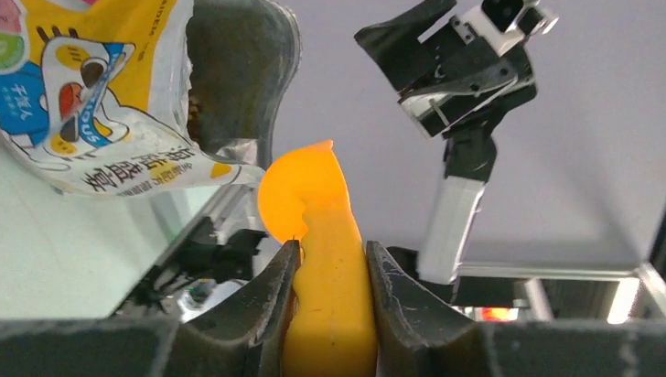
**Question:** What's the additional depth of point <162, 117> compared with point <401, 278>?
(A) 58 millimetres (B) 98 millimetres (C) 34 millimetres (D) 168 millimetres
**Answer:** (D)

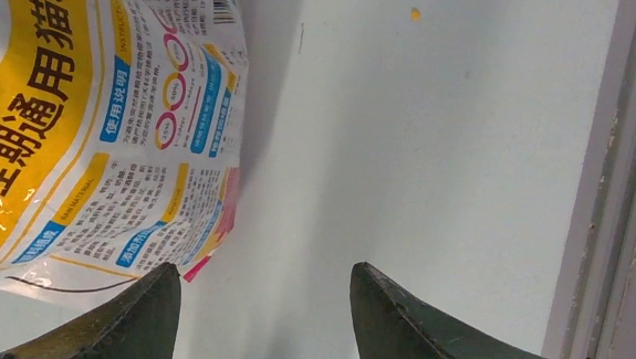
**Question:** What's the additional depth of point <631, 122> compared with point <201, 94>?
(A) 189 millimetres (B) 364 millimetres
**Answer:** (A)

